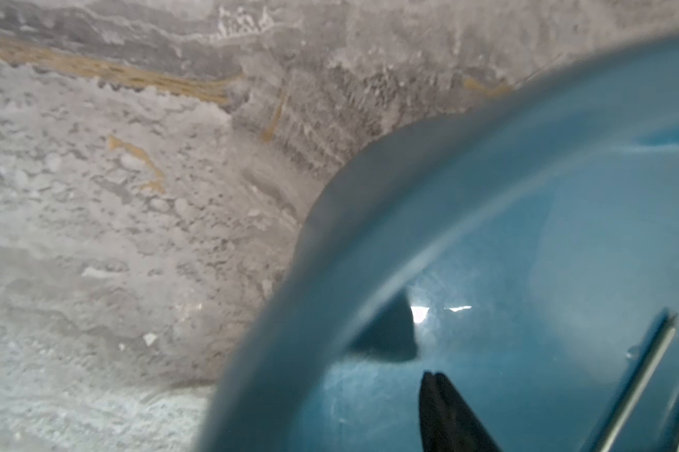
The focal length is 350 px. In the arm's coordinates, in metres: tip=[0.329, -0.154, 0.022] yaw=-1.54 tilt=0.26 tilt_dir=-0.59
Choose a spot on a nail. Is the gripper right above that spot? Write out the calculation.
Nail: pixel (663, 341)
Going straight down, the gripper lands at: (349, 381)
Error right in the image ≈ 0.098 m
Error up in the image ≈ 0.002 m
Image right, in the arm's axes = (cos(yaw), sin(yaw)) = (cos(-1.54), sin(-1.54)) = (0.031, -1.000)
Image up, in the arm's axes = (-sin(yaw), cos(yaw)) = (1.000, 0.031)
Move = error right × image right + error up × image up = 0.098 × (0.031, -1.000) + 0.002 × (1.000, 0.031) = (0.005, -0.098) m
Target = tip + move = (0.329, -0.154) + (0.005, -0.098) = (0.334, -0.252) m
Length of the move = √(0.005² + (-0.098)²) = 0.098 m
Lined up (within 0.02 m)? 0.098 ≥ 0.02, so no
